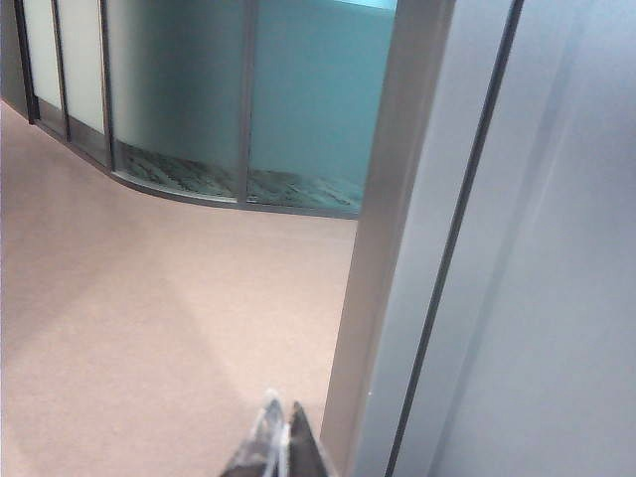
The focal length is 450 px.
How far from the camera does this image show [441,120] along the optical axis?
192 millimetres

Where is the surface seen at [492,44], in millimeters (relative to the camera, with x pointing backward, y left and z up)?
(-182, -67, 79)

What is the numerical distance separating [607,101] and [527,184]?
5.0cm

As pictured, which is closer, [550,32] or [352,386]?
[550,32]

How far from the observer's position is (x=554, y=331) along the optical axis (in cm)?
26.2

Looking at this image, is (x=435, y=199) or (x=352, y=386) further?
(x=352, y=386)

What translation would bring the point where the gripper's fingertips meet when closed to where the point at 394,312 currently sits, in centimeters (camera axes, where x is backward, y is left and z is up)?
(-13.6, -4.4, 0.1)

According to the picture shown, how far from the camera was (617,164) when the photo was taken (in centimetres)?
22.3

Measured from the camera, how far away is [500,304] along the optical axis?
24.8 centimetres

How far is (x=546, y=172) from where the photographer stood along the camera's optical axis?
0.218 m

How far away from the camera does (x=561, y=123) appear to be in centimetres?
20.8

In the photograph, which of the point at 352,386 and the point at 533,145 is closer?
the point at 533,145

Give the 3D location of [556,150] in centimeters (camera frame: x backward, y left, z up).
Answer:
(-21.4, -10.9, 4.2)

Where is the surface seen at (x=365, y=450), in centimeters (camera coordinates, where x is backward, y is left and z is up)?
(-27.3, -2.3, -12.7)

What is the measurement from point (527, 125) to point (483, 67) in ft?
0.114

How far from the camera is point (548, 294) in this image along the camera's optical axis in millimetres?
250

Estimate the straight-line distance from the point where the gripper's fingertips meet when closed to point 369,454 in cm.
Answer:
20.5

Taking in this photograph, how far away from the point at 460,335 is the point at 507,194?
0.264ft

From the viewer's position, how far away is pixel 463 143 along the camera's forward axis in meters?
0.198

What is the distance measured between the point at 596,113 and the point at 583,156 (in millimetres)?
20

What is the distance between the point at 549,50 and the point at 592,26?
0.99 inches

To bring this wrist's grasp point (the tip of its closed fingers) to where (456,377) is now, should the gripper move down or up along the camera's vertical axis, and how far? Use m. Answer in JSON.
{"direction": "down", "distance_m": 0.040}

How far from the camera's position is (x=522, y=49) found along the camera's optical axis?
185 millimetres

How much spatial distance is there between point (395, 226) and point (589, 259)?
11.0 cm
